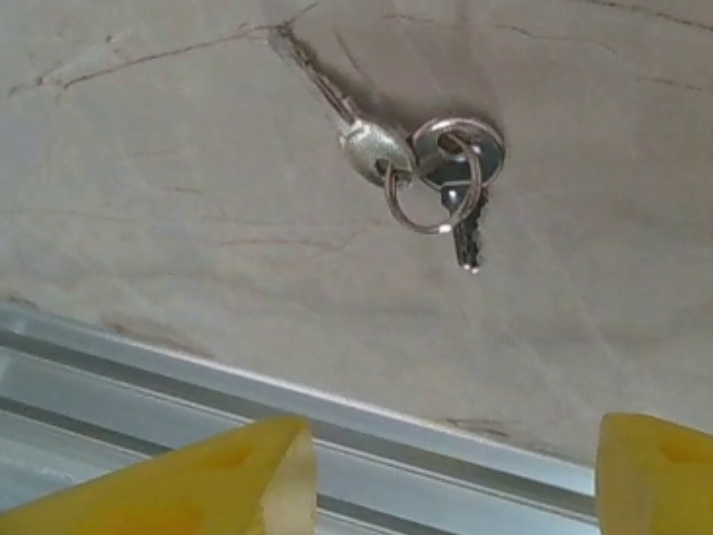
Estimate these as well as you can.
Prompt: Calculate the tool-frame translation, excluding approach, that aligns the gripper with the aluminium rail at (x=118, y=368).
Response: Left by 3.0 in, down by 1.9 in

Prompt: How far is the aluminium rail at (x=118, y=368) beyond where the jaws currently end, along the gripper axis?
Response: ~2.8 in

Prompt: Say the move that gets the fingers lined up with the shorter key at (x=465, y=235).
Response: Right by 0.1 in, up by 0.3 in

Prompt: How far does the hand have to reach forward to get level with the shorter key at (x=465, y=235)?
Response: ~1.5 in

